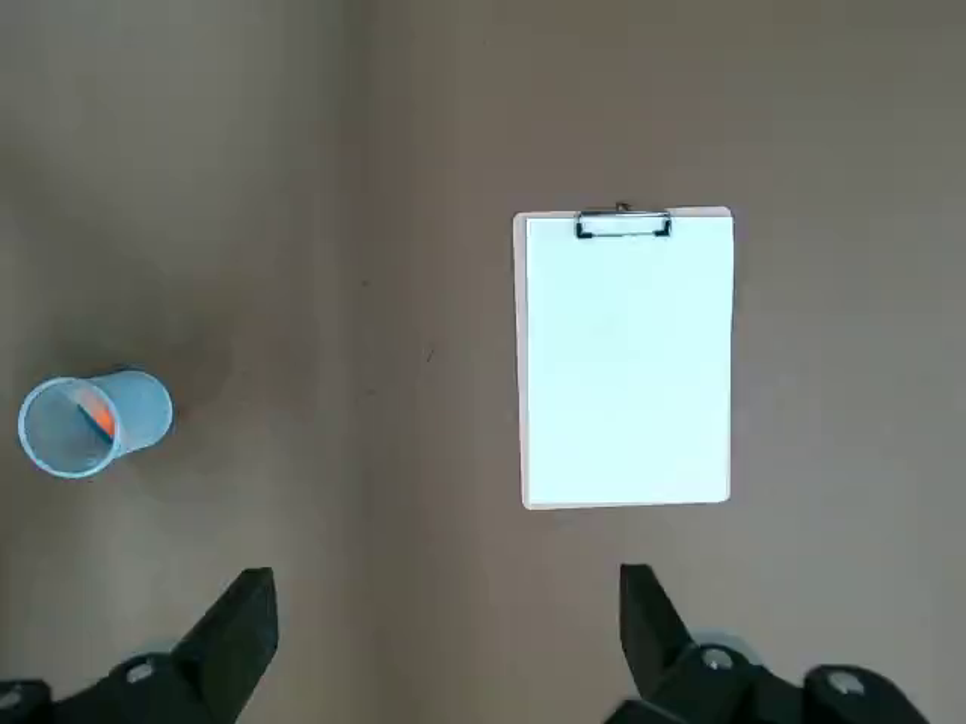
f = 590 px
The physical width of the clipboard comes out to 22.0 centimeters.
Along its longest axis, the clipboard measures 31.3 centimeters.
